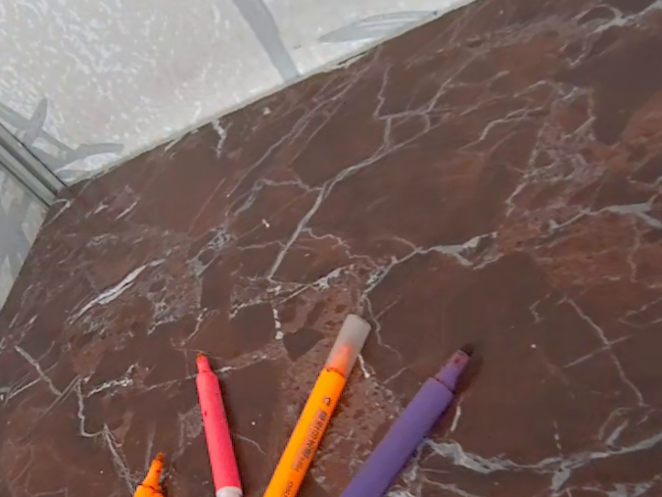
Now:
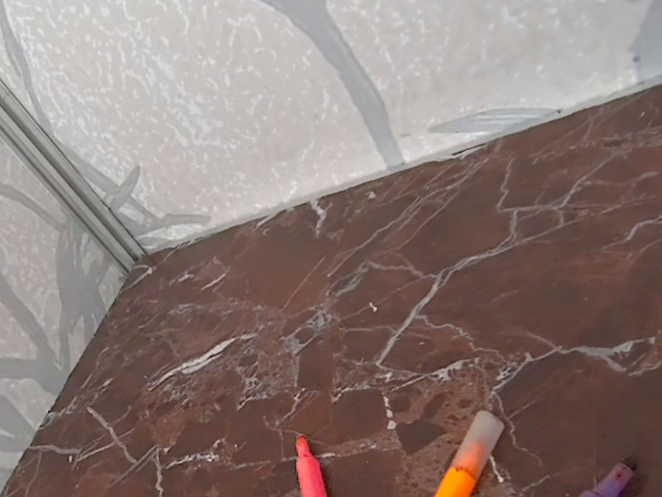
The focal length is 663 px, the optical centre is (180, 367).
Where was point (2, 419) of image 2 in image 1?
out of view
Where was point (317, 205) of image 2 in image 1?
[218, 125]
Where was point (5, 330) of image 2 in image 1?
out of view
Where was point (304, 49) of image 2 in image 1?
out of view
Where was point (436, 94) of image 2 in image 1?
[320, 3]
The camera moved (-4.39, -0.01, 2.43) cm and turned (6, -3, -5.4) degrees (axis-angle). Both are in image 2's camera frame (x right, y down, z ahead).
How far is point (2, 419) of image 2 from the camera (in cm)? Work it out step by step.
In image 1: out of view, so can't triangulate
Depth by eye: about 78.2 cm
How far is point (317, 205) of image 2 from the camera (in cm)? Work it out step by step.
In image 1: (218, 125)
Lens distortion: small, but non-square pixels can throw off triangulation
Depth by eye: about 64.4 cm
